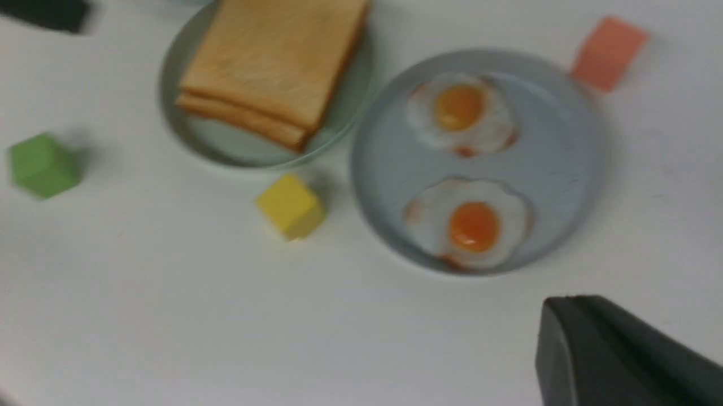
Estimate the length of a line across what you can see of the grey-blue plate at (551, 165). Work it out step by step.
Actual size: about 18.7 cm
Edges: (351, 156), (604, 167)
Apparent size = sqrt((604 - 351)^2 + (167 - 156)^2) = 253 px
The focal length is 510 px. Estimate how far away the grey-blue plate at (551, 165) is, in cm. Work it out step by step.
Distance = focal length * actual size / apparent size = 510 * 18.7 / 253 = 37.7 cm
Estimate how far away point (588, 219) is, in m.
0.376
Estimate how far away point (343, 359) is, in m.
0.360
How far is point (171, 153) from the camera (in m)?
0.440
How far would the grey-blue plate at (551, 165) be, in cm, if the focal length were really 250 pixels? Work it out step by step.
Distance = focal length * actual size / apparent size = 250 * 18.7 / 253 = 18.5 cm
